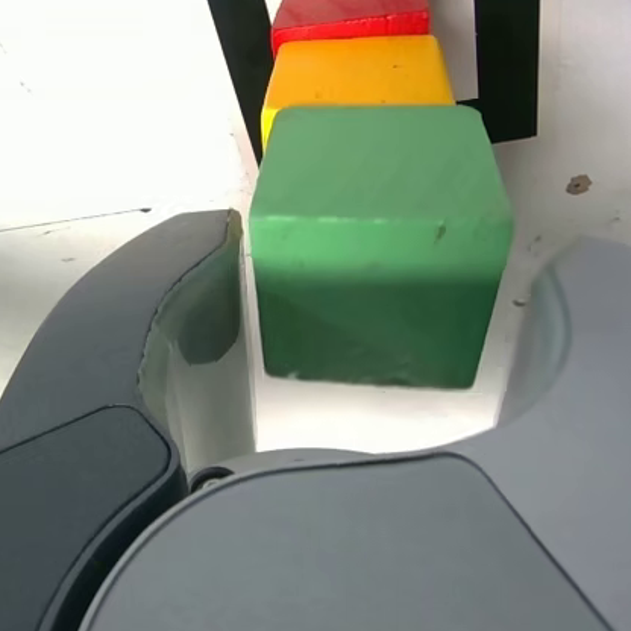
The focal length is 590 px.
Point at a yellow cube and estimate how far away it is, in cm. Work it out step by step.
Location: (358, 72)
Endpoints: (265, 99), (442, 55)
Size in pixels = √((442 - 265)² + (99 - 55)²) = 182 px
Physical size ≈ 4.3 cm
Depth = focal length × physical size / size in pixels = 590 × 4.3 / 182 = 13.9 cm
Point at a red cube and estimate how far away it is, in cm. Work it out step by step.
Location: (372, 5)
Endpoints: (273, 21), (426, 0)
Size in pixels = √((426 - 273)² + (21 - 0)²) = 154 px
Physical size ≈ 3.9 cm
Depth = focal length × physical size / size in pixels = 590 × 3.9 / 154 = 14.9 cm
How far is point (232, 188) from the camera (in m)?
0.23
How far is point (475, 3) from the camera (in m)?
0.18
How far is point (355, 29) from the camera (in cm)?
14.8
